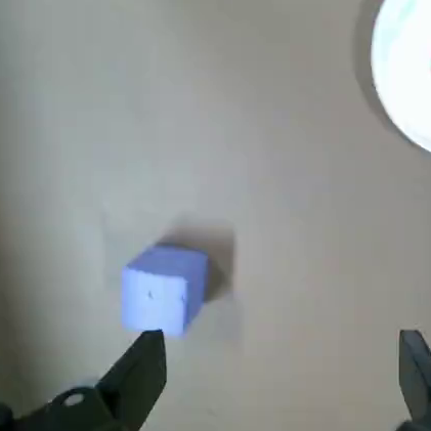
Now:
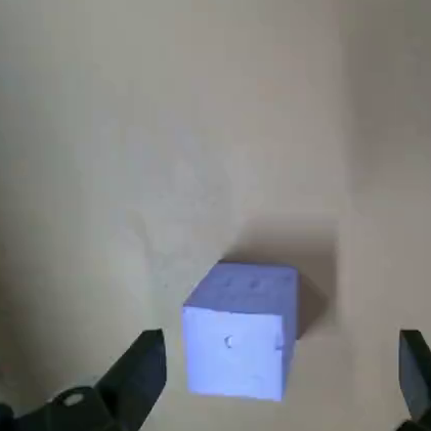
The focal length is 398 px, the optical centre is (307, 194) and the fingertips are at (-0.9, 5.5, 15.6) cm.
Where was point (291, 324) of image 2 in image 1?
[198, 289]
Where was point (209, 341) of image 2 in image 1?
[139, 292]
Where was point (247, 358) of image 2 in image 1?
[162, 306]
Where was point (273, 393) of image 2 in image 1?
[177, 330]
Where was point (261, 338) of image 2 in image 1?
[173, 293]
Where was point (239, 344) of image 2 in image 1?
[159, 296]
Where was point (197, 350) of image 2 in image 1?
[130, 297]
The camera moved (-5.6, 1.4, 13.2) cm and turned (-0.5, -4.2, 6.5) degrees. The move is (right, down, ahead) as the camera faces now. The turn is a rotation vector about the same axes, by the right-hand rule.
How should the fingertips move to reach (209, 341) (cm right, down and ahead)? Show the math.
Same point in image 1: (139, 292)
Lens distortion: small
Without the rotation = (139, 292) rotated by (0.5, 4.2, -6.5) degrees = (184, 302)
Shift in y = 302 − 341 = -39 px
Pixels from centre = 302 − 194 = 108 px
Depth = (focal length × move down − pixels from centre × move ahead) / shift = (398 × 1.4 − 108 × 13.2) / (-39) = (557.2 − 1425.6) / (-39) = -868.4 / (-39) = 22.3 cm
Right of the camera ≈ -5.6 cm
Down from the camera ≈ 8.4 cm
Offset = (right, down, depth) − fingertips = (-5.6, 8.4, 22.3) − (-0.9, 5.5, 15.6) = (-4.7, 2.9, 6.7) cm
Between the fingers? no
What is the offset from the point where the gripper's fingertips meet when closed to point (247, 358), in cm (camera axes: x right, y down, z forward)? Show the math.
Same point in image 1: (162, 306)
Lens distortion: small
Without the rotation = (162, 306) rotated by (0.5, 4.2, -6.5) degrees = (207, 313)
Shift in y = 313 − 358 = -45 px
Pixels from centre = 313 − 194 = 119 px
Depth = (focal length × move down − pixels from centre × move ahead) / shift = (398 × 1.4 − 119 × 13.2) / (-45) = (557.2 − 1570.8) / (-45) = -1013.6 / (-45) = 22.5 cm
Right of the camera = (x − centre x) × depth / focal length = (247 − 307) × 22.5 / 398 = -3.4 cm
Down from the camera = (y − centre y) × depth / focal length = (358 − 194) × 22.5 / 398 = 9.3 cm
Offset = (right, down, depth) − fingertips = (-3.4, 9.3, 22.5) − (-0.9, 5.5, 15.6) = (-2.5, 3.8, 6.9) cm
Between the fingers? no
